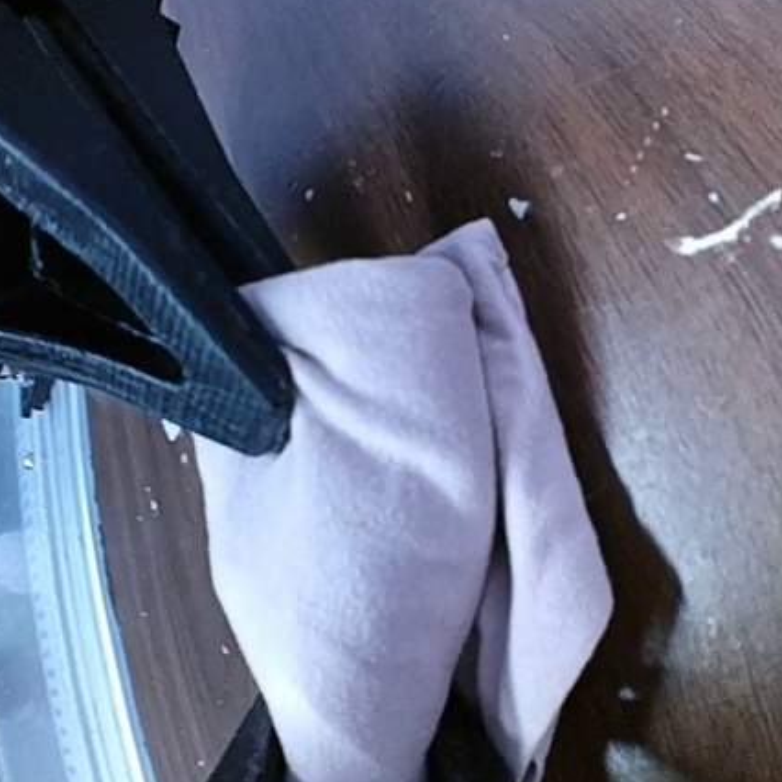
Question: How close are the fingertips to the cloth @ 412,536, distance-wise?
Answer: 4.1 centimeters.

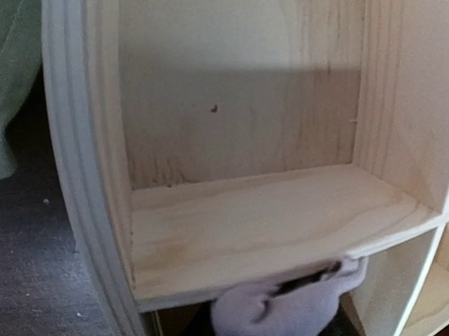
Question: How close are the fingertips to the cloth @ 256,316, distance-wise?
Answer: 3.7 centimeters.

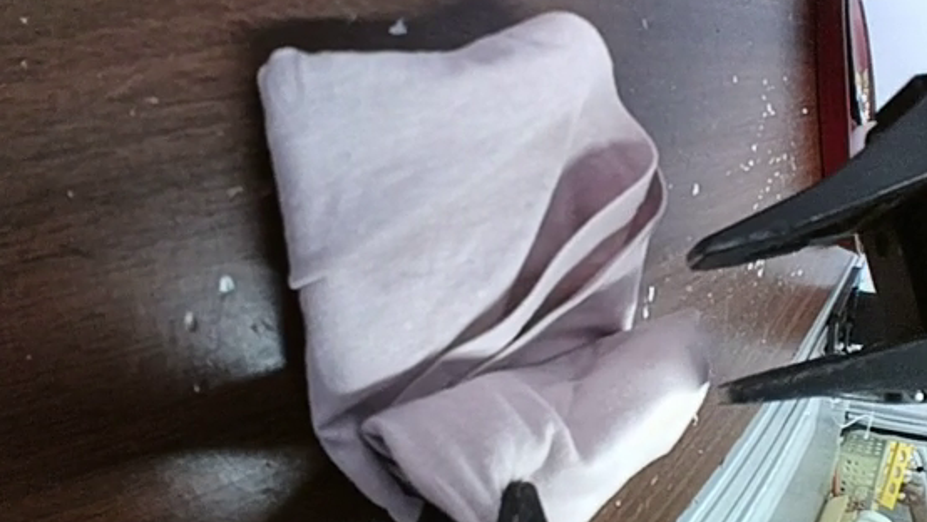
Question: How close are the fingertips to the cloth @ 471,193, distance-wise?
Answer: 5.8 centimeters.

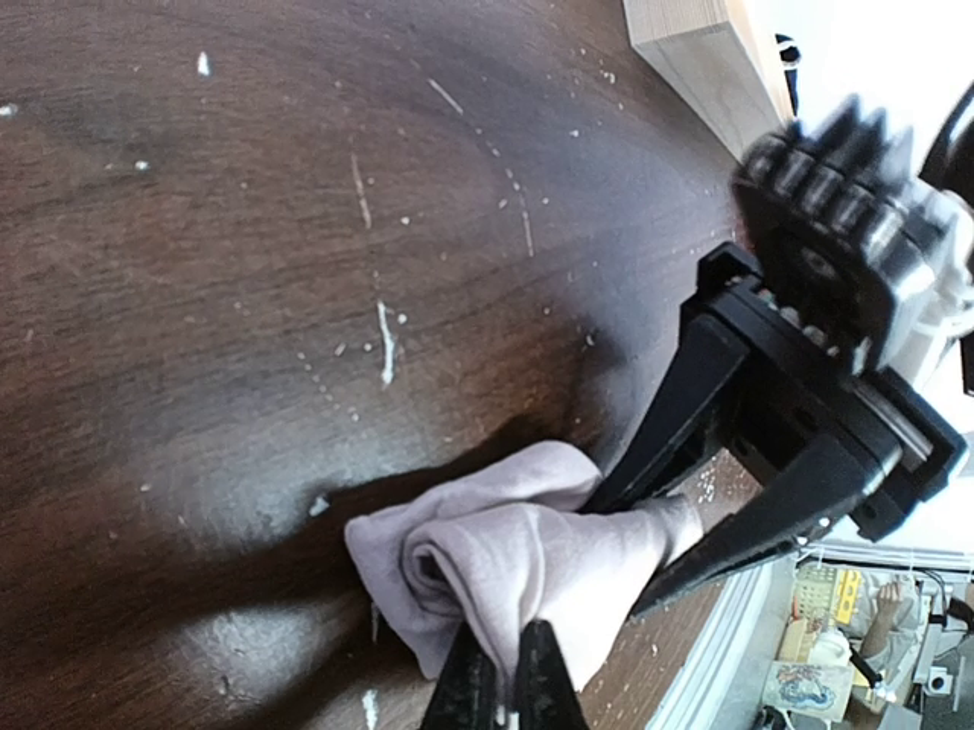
Question: How close are the fingertips to the cloth @ 492,551, distance-wise?
Answer: 2.4 centimeters.

